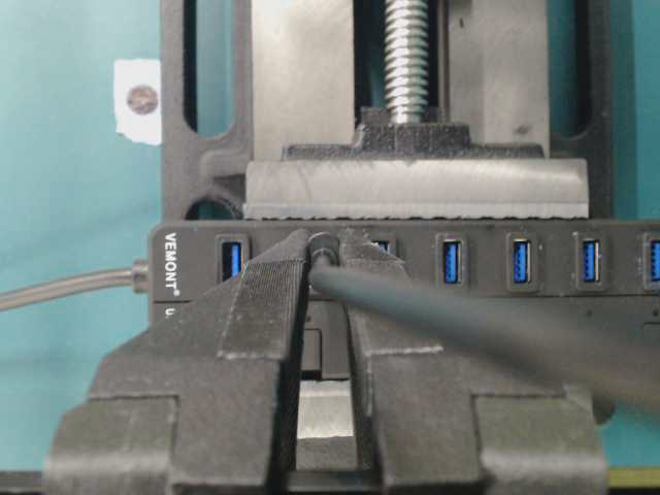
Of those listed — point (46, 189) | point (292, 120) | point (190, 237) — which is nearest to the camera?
point (190, 237)

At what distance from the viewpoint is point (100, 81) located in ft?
0.781

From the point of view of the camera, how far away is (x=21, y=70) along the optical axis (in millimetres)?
236

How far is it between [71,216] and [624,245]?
0.600 feet

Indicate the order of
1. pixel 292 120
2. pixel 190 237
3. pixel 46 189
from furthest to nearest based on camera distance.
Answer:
pixel 46 189 > pixel 292 120 > pixel 190 237

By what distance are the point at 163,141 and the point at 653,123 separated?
18.2 cm

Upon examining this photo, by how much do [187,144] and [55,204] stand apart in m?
0.052

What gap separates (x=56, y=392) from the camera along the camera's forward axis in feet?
0.780

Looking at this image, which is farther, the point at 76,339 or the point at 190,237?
the point at 76,339

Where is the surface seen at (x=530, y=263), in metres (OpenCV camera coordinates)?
(0.059, 0.002, 0.193)

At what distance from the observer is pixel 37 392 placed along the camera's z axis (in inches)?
9.35

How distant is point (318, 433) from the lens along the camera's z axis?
0.193 m

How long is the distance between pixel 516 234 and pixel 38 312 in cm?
16.5

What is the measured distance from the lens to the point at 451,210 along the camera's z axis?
193mm

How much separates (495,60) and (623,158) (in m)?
0.071

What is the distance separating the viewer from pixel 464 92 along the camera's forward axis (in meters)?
0.219

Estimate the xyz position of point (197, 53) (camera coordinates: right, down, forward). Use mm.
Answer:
(-47, -74, 242)

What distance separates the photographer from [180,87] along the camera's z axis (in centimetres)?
23.2

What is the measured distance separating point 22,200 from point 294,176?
10.9cm

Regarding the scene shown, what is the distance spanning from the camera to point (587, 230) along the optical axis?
7.68 inches

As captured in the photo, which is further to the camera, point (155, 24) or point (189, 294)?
point (155, 24)

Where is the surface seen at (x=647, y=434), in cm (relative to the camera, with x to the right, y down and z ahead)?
(12.2, 6.8, 25.4)

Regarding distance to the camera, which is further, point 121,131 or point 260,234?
point 121,131
